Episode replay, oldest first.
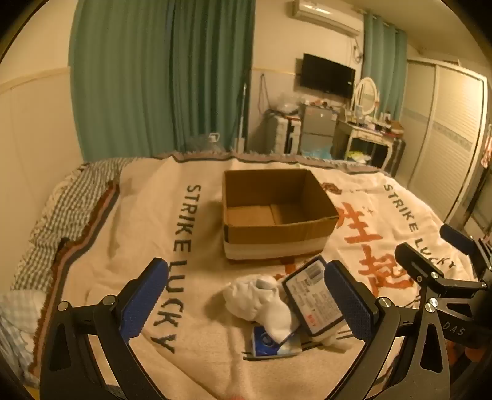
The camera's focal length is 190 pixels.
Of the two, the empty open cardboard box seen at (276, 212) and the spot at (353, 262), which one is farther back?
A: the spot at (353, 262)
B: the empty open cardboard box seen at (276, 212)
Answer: B
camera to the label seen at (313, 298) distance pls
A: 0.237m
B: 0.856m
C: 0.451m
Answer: A
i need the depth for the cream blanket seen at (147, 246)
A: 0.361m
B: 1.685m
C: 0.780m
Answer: A
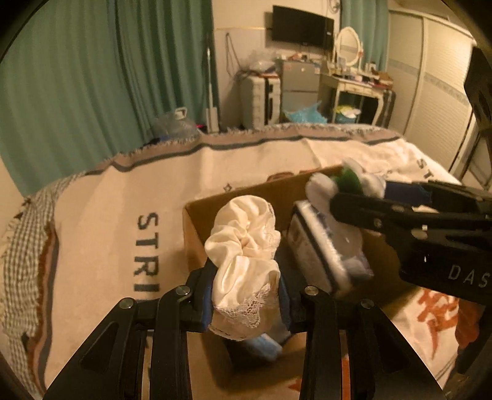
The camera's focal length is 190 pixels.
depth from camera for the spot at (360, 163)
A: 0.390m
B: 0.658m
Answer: A
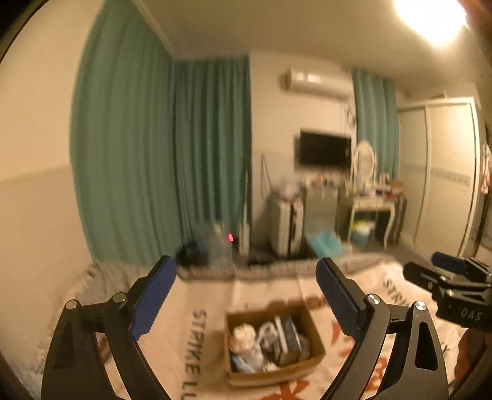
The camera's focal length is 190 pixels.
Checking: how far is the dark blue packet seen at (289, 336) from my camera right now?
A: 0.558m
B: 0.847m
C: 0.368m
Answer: C
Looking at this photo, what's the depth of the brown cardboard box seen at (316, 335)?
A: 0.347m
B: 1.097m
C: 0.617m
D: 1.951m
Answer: A
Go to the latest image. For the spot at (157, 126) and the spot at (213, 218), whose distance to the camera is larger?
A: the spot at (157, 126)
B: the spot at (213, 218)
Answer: B
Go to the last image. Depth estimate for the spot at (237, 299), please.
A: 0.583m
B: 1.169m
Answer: A
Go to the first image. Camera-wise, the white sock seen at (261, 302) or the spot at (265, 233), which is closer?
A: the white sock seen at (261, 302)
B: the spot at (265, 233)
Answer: A
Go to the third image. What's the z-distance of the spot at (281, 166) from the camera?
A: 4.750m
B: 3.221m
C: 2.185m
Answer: C
